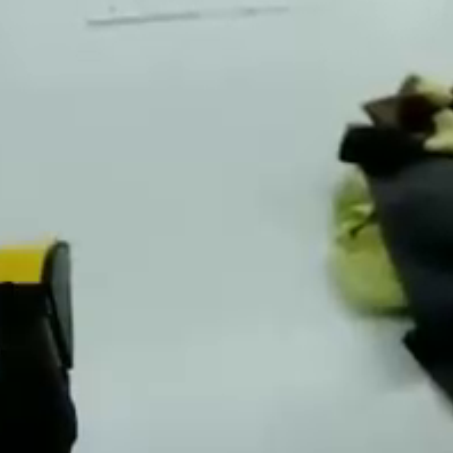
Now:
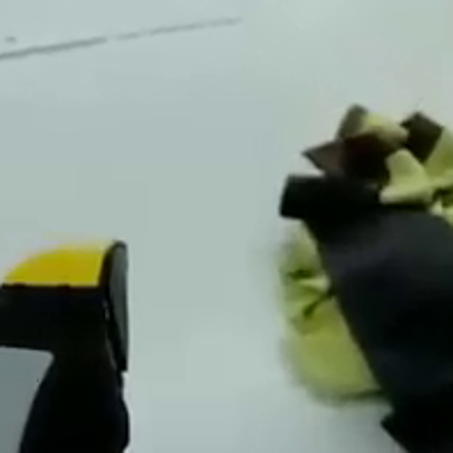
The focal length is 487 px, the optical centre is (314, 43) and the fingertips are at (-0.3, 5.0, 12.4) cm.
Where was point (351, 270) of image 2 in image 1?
[394, 204]
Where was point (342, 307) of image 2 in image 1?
[383, 235]
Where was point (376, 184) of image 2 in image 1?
[422, 134]
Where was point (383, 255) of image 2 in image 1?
[424, 194]
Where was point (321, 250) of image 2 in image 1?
[371, 186]
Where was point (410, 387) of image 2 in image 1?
[436, 312]
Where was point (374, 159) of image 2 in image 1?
[423, 115]
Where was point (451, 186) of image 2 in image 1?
out of view
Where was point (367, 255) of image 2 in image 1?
[410, 192]
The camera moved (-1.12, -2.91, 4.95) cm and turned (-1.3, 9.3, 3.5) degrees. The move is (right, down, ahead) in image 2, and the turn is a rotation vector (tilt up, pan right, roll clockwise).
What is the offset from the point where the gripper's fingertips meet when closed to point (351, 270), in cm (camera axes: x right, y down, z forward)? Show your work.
In image 1: (394, 204)
Lens distortion: too large to triangulate
Depth by eye ≈ 21.1 cm
Right of the camera ≈ 1.7 cm
Down from the camera ≈ 10.7 cm
From the fingertips = (right, down, depth) − fingertips = (1.7, 10.7, 21.1) − (-0.3, 5.0, 12.4) = (2.0, 5.7, 8.7) cm
Is that point where the fingertips would close? no
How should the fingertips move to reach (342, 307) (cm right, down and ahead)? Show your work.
In image 1: (383, 235)
Lens distortion: too large to triangulate
Depth by eye ≈ 19.8 cm
Right of the camera ≈ 1.2 cm
Down from the camera ≈ 12.0 cm
From the fingertips = (right, down, depth) − fingertips = (1.2, 12.0, 19.8) − (-0.3, 5.0, 12.4) = (1.5, 7.0, 7.4) cm
Is that point where the fingertips would close? no
